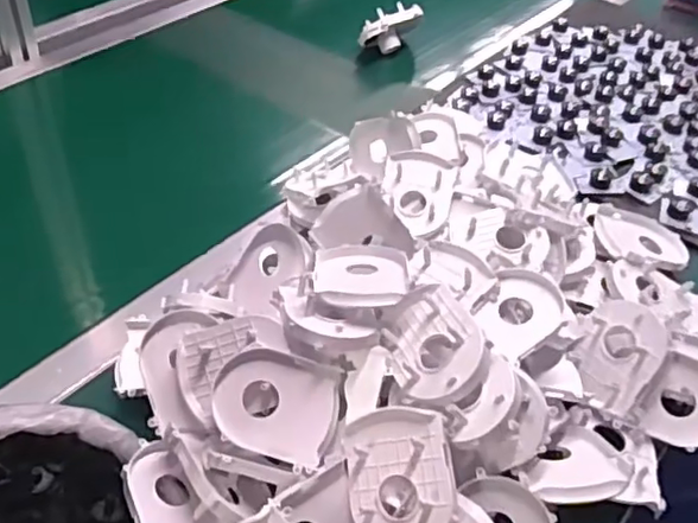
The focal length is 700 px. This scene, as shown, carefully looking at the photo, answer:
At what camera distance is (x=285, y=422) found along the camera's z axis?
45.0 centimetres

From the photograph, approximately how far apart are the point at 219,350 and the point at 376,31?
22.37 inches

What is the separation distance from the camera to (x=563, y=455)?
492 mm

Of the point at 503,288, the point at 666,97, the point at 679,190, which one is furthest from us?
the point at 666,97

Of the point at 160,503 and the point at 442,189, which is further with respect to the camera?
the point at 442,189

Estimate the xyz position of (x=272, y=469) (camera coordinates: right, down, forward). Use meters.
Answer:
(-0.050, 0.129, 0.441)

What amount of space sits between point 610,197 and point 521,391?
1.166 ft

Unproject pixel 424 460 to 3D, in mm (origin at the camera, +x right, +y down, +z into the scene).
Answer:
(43, 118, 430)

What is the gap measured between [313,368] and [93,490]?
0.530 feet

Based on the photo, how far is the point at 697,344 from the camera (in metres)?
0.59

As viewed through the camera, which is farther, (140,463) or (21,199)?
(21,199)

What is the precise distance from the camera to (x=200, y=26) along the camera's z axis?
3.333 ft

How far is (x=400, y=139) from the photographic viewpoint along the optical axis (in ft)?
2.25

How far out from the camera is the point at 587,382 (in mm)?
540

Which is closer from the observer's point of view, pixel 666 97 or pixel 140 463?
pixel 140 463

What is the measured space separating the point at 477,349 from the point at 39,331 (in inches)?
28.95

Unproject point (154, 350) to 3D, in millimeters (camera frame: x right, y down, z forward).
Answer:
(-136, 61, 479)

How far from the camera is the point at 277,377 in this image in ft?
1.51

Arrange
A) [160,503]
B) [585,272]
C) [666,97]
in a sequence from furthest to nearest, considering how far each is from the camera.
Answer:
[666,97]
[585,272]
[160,503]

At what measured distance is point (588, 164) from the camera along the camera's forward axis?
77.2 centimetres

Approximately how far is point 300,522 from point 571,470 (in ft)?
0.58

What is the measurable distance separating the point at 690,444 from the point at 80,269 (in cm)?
88.6

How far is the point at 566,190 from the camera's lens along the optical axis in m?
0.71
